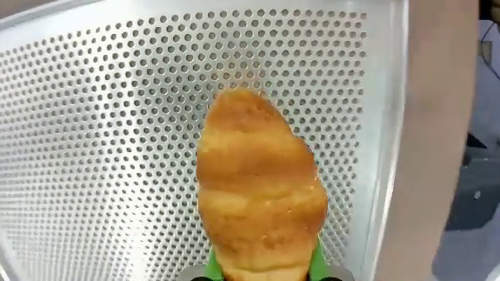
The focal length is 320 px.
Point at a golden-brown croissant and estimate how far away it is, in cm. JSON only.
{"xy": [262, 204], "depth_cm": 10.4}
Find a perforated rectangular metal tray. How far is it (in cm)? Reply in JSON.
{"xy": [105, 78], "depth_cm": 20.0}
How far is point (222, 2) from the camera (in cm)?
18.9
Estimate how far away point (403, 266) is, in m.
0.30
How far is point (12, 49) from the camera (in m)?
0.18
